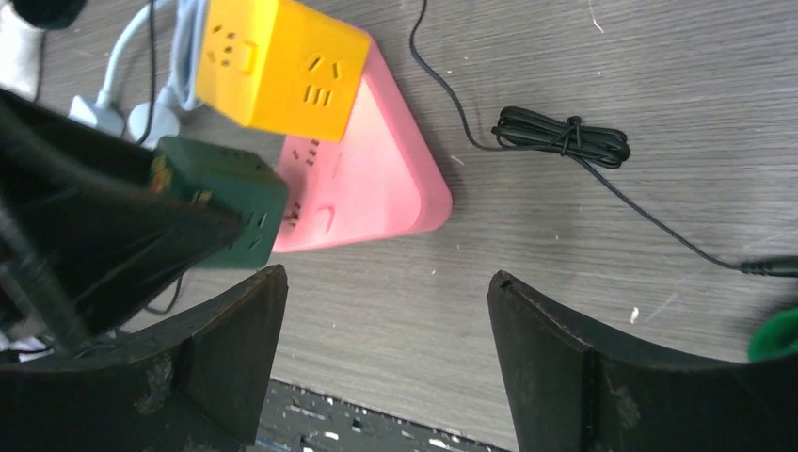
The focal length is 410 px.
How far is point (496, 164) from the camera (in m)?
0.23
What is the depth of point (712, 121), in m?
0.18
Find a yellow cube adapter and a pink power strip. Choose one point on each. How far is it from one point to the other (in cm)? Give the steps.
Yellow cube adapter: pixel (283, 54), depth ≈ 17.7 cm
Pink power strip: pixel (370, 193), depth ≈ 21.5 cm
Difference across the image ≈ 6.8 cm
Depth difference = 21.5 − 17.7 = 3.8 cm
Straight-line distance = √(difference across the image² + depth difference²) = √(6.8² + 3.8²) = 7.8 cm
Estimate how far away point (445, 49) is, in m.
0.23
